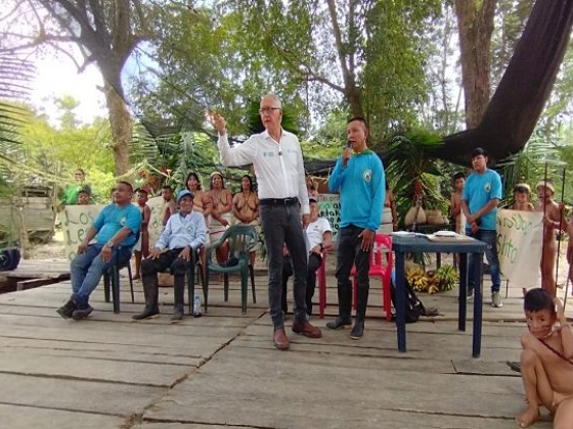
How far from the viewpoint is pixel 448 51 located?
68.2 feet

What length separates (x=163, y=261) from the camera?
418 centimetres

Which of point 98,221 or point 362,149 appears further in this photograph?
point 98,221

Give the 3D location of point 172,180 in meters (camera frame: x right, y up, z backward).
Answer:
(-1.61, 0.49, -6.59)

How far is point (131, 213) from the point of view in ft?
14.7

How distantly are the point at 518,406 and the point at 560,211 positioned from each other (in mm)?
1888

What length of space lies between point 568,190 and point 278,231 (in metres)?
8.76

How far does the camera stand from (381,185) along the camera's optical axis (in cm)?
325

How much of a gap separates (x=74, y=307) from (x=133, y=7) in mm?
3670

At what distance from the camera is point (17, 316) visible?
4.40 metres

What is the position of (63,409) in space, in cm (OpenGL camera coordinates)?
(-109, -96, -232)

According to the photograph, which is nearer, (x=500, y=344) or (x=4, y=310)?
(x=500, y=344)

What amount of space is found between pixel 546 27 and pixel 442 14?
3.97 m

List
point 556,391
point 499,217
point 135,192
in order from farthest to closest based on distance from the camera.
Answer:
point 135,192 → point 499,217 → point 556,391

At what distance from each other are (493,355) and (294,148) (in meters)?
1.95

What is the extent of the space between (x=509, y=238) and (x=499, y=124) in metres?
1.59

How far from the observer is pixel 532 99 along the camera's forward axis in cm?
454

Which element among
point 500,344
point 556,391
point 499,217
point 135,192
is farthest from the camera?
point 135,192

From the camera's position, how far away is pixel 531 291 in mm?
1976

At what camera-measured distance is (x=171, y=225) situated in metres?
4.36

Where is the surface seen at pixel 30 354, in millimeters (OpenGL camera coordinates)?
(-1715, -946, -3197)

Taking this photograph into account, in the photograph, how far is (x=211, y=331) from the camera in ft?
11.9

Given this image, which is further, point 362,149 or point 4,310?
point 4,310
